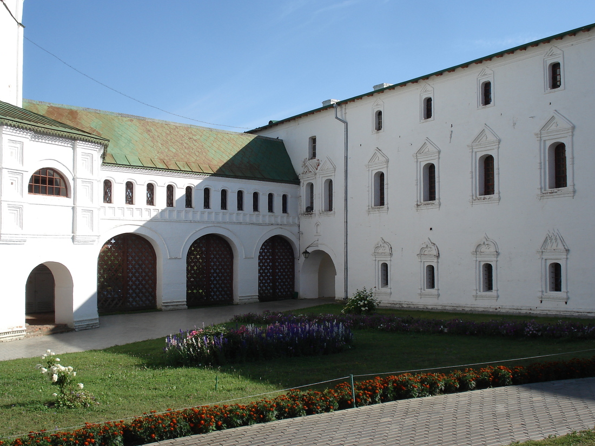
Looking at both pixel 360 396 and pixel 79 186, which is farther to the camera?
pixel 79 186

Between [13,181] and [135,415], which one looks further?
[13,181]

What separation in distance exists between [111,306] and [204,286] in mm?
4260

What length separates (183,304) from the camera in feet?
74.5

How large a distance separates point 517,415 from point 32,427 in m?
6.61

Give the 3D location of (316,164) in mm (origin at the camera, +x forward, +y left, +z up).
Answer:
(26024, -910, 2806)

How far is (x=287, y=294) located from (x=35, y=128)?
1465 centimetres

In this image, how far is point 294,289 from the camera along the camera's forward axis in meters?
27.1

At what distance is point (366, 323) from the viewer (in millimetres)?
16620

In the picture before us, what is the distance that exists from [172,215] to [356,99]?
940cm

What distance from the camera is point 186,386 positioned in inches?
365

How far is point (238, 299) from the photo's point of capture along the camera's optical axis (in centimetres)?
2456

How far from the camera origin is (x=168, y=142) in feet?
78.1

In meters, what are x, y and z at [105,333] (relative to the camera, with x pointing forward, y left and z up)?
(16.51, 5.83, -3.36)

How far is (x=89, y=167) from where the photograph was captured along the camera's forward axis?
1761 cm

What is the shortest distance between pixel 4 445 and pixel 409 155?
18513 mm

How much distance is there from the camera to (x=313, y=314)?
59.6ft

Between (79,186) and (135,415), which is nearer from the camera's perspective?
(135,415)

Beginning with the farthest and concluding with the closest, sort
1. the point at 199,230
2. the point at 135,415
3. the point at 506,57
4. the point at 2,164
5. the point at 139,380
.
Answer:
the point at 199,230 > the point at 506,57 > the point at 2,164 > the point at 139,380 > the point at 135,415

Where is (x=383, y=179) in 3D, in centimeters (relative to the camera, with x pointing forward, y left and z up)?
(2341, -368, 187)

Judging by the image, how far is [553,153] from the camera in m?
18.2

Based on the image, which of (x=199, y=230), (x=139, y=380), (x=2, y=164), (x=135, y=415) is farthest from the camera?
(x=199, y=230)

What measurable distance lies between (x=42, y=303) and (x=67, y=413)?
15314 millimetres
